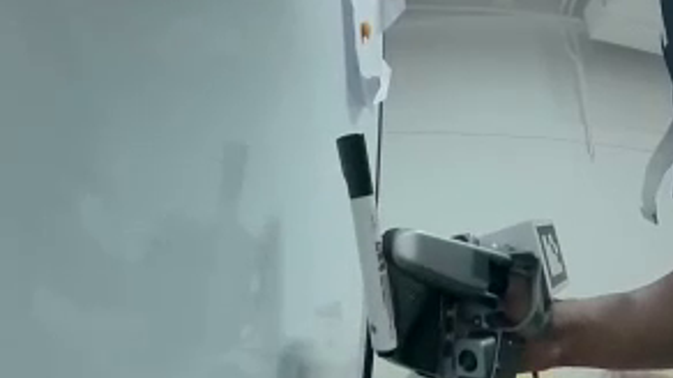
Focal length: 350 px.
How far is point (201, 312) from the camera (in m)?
0.145
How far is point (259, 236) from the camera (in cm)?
19.4
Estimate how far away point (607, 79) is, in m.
1.865
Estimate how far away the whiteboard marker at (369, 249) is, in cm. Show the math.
Actual size ≈ 14.1 cm
Edges: (350, 134), (387, 352)
Size in the image = √((387 - 350)² + (352 - 134)²) = 221 px
Depth = focal length · actual size / size in the image = 350 · 14.1 / 221 = 22.3 cm
